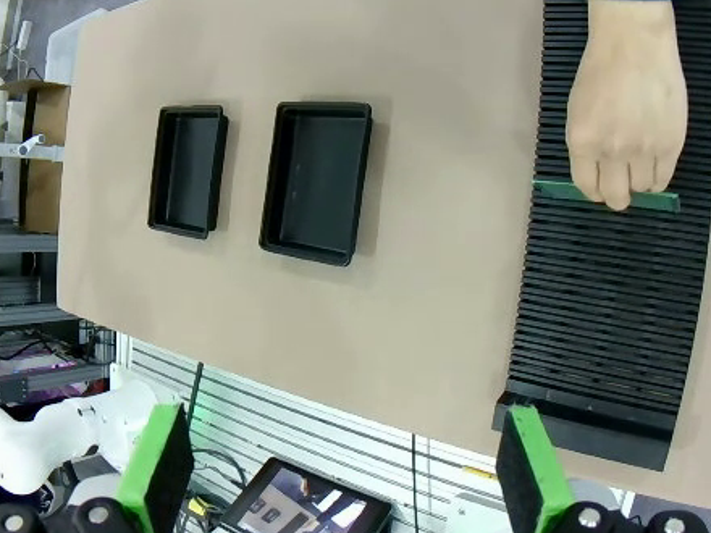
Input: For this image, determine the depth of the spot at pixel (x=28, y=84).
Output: 204.1 centimeters.
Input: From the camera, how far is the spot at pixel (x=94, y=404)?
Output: 102.4 centimeters.
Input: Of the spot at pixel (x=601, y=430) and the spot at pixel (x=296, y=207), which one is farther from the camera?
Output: The spot at pixel (x=296, y=207).
